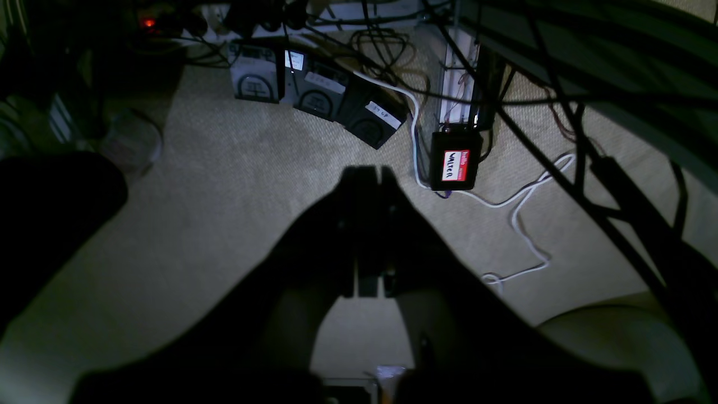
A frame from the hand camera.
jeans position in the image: can't see any jeans
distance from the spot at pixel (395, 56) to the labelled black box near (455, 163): 21.3 cm
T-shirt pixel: can't see any T-shirt
